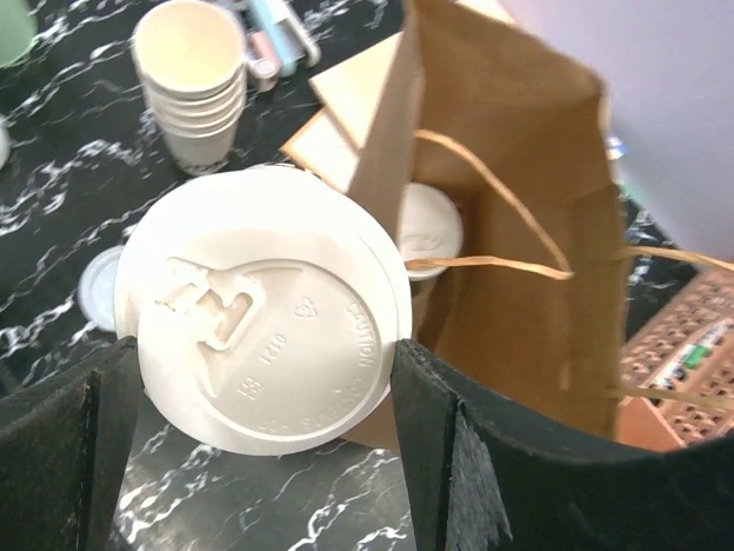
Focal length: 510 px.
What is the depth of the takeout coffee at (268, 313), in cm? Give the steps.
Physical span ≈ 8.6 cm
Edges: (203, 177), (329, 440)
Span in the image = sqrt((329 - 203)^2 + (440 - 177)^2) = 292 px
Depth = focal length * physical span / span in the image = 510 * 8.6 / 292 = 15.0 cm
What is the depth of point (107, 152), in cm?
56.8
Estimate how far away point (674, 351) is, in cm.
58.6
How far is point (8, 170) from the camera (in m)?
0.55
